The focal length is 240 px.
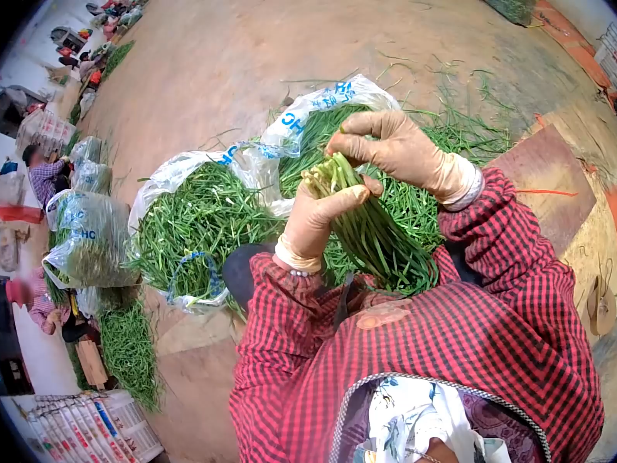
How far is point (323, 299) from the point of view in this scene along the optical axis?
1.588ft

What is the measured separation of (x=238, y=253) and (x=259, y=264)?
22.3 centimetres

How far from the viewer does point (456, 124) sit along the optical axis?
76.8 cm

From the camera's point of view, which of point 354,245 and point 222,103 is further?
point 222,103

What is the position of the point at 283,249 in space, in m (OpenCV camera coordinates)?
(-0.030, 0.021, 0.284)

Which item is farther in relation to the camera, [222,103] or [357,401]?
[222,103]

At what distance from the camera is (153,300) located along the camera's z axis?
1105mm

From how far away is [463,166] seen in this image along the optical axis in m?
0.193

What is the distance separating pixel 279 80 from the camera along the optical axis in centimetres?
104.7

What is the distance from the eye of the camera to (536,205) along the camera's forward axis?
15.78 inches

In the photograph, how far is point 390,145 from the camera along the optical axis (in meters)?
0.207

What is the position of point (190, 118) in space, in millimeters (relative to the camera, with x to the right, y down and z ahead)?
(-747, -698, 1225)

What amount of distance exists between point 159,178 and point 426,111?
99.4 cm

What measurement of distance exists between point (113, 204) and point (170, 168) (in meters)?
0.950

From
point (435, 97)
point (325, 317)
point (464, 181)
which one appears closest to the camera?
point (464, 181)

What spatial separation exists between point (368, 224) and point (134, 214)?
750 millimetres

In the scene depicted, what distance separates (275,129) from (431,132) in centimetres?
58.4

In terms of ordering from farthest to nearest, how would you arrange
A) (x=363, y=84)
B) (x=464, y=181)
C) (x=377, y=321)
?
(x=363, y=84), (x=377, y=321), (x=464, y=181)

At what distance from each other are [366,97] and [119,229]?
1409 millimetres

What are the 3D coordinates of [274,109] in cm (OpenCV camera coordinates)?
(-17.1, -58.4, 102.6)

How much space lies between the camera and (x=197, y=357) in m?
0.981

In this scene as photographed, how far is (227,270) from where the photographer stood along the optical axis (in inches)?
18.91
